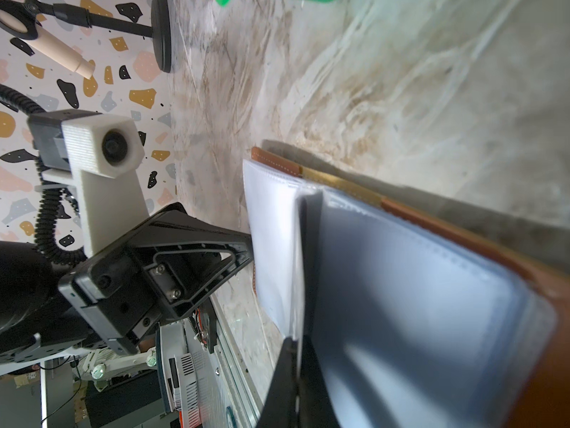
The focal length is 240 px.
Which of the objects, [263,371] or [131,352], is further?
[263,371]

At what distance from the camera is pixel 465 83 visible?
0.180 ft

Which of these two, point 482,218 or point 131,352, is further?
point 131,352

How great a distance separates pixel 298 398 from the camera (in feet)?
0.22

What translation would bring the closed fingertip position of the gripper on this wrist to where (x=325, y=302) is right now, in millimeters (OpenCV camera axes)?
(12, -15, 7)

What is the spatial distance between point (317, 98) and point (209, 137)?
19.5cm

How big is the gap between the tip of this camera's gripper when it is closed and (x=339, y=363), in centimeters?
1.9

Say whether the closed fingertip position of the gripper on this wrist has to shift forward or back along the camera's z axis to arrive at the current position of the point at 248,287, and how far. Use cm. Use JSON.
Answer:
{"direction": "forward", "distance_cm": 11.3}

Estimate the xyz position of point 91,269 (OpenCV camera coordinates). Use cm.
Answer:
(-10.9, 2.9, 14.2)

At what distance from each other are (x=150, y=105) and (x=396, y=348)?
666 millimetres

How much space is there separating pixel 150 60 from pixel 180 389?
71.7 centimetres

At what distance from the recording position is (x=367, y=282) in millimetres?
81

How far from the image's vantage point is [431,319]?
62 mm

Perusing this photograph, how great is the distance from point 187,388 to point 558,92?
768mm

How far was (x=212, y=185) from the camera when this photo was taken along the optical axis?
0.922ft

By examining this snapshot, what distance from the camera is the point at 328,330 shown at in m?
0.10

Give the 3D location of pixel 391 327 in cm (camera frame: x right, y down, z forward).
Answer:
(3.4, 3.3, 7.4)

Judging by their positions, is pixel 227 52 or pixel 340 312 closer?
pixel 340 312

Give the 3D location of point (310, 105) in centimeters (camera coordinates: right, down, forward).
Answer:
(1.2, -4.5, 10.7)

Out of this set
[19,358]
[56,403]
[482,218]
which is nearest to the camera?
[482,218]

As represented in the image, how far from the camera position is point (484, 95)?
0.05 meters

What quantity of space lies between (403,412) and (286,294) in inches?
2.67

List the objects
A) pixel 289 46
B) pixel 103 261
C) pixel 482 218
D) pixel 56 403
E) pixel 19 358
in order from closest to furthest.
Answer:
pixel 482 218 → pixel 289 46 → pixel 103 261 → pixel 19 358 → pixel 56 403

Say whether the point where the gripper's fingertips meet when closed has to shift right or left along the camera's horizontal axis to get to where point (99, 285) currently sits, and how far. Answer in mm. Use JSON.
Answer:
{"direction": "left", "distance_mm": 112}

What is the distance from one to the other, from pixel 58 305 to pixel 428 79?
28.2 cm

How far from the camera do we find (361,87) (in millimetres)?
81

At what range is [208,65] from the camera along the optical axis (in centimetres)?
24.1
